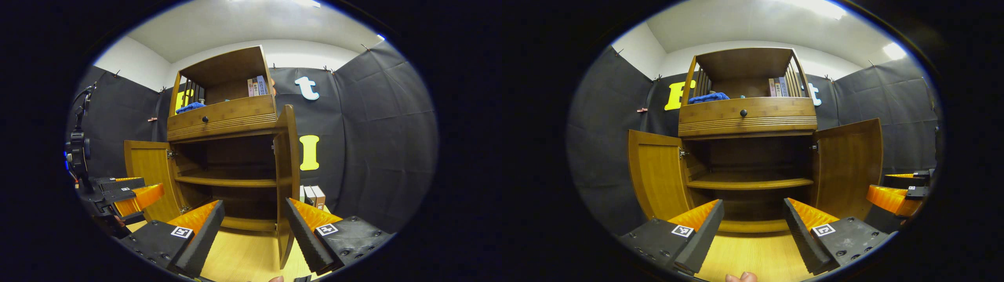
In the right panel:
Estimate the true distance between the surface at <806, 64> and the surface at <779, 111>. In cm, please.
120.6
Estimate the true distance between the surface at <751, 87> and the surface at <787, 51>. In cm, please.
43.0
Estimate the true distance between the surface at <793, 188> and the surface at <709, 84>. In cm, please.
105.0
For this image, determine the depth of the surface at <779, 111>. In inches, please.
17.8
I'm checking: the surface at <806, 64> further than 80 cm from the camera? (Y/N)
Y
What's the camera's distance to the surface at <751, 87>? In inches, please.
34.7
